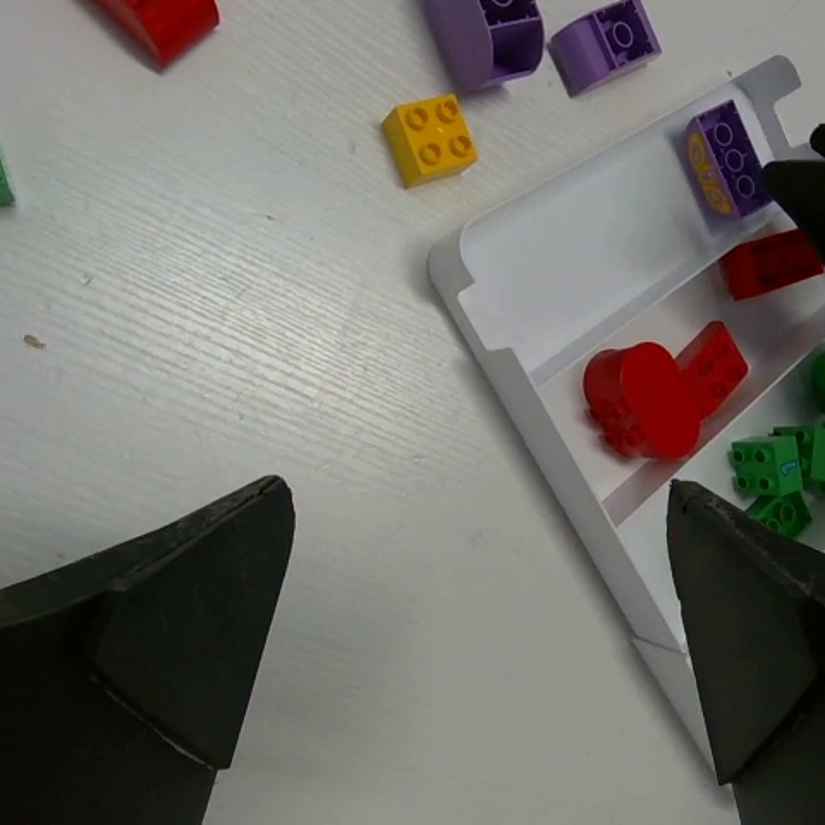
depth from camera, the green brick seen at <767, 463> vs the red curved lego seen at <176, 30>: farther
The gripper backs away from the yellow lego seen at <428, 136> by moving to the right.
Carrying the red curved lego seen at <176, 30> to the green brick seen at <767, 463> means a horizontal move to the right in the frame.
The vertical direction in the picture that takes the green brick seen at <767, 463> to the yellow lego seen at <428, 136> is up.
